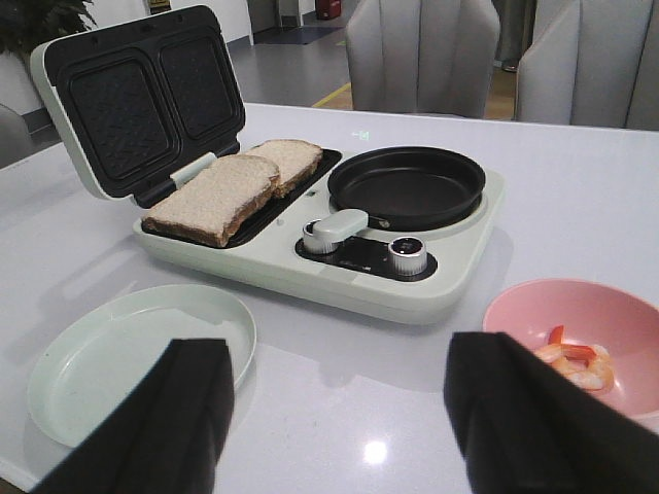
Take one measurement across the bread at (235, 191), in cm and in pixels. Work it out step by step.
True size ~ 13.3 cm
Edges: (175, 236), (273, 164)
Size in the image = sqrt((273 - 175)**2 + (236 - 164)**2) = 122 px
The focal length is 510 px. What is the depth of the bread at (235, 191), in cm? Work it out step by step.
Distance from the camera = focal length * true size / size in the image = 510 * 13.3 / 122 = 55.6 cm
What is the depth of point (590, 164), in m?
0.693
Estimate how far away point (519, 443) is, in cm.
8.0
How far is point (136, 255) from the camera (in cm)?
60.0
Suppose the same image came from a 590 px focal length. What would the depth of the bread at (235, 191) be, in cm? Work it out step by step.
Distance from the camera = focal length * true size / size in the image = 590 * 13.3 / 122 = 64.3 cm
